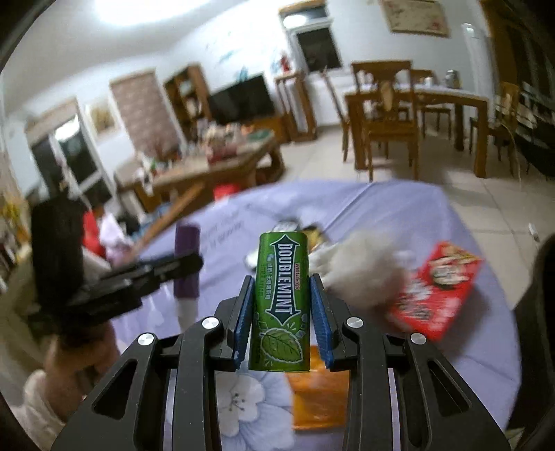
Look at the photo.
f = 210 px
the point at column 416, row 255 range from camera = 0.7 ft
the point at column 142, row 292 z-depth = 0.4 ft
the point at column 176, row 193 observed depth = 7.6 ft
